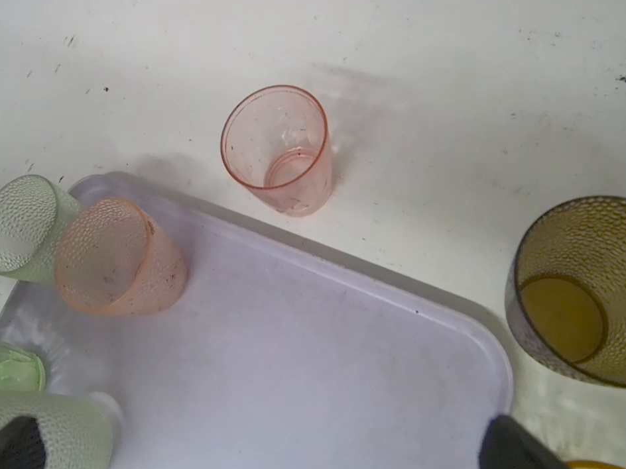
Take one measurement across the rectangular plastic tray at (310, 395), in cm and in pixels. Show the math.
Physical span: about 33.6 cm
Edge pixels: (50, 380), (511, 380)
Span in the image = 511 - 50 = 461 px
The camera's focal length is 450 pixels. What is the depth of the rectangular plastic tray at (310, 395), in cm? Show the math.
Depth = focal length * physical span / span in the image = 450 * 33.6 / 461 = 32.8 cm
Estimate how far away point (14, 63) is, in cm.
54.0
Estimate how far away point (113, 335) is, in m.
0.36
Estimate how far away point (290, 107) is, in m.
0.32
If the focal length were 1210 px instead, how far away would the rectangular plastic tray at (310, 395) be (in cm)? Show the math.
Depth = focal length * physical span / span in the image = 1210 * 33.6 / 461 = 88.2 cm
